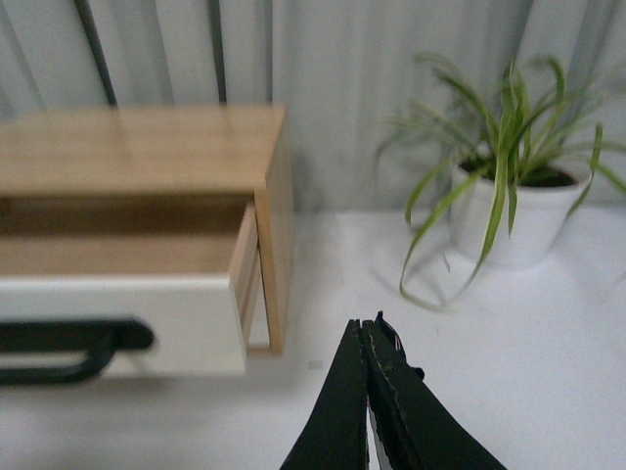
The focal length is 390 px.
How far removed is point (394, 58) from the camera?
552mm

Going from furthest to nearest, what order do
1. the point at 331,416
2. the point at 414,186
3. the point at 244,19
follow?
the point at 414,186 > the point at 244,19 > the point at 331,416

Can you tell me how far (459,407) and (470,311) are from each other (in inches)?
5.62

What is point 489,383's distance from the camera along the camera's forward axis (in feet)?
1.30

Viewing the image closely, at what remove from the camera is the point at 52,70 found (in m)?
0.54

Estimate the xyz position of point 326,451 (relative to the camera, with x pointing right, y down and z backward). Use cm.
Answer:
(0.2, 3.3, -6.0)

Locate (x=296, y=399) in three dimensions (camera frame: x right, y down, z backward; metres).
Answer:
(-0.016, 0.156, -0.380)

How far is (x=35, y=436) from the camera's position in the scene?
0.36 metres

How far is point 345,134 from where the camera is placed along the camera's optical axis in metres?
0.62

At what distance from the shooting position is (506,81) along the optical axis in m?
0.57

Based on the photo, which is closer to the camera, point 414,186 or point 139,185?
point 139,185

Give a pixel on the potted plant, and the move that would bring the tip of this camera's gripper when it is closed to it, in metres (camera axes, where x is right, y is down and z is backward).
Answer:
(509, 196), offset (0.225, -0.074, -0.360)

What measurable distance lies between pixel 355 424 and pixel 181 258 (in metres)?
0.32

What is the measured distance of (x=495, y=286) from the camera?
0.52m

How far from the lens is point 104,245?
1.246 ft

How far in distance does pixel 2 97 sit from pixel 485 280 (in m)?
0.75

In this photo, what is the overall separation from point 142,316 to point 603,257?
0.64 metres

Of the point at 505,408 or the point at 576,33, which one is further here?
the point at 576,33
